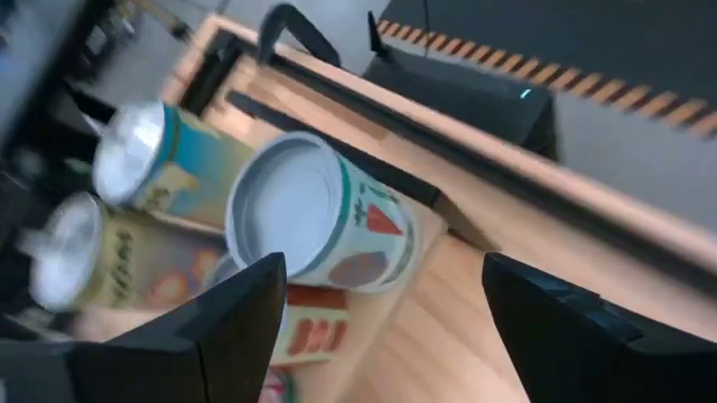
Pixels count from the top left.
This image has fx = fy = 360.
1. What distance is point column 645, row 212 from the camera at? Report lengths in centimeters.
27.7 centimeters or so.
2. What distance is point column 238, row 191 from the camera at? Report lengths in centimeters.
17.3 centimeters or so.
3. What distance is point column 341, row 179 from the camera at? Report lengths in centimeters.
14.9 centimeters or so.
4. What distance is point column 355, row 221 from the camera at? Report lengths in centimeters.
15.5 centimeters or so.
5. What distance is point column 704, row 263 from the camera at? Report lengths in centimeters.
24.6 centimeters or so.
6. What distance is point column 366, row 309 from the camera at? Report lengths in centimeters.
21.5 centimeters or so.
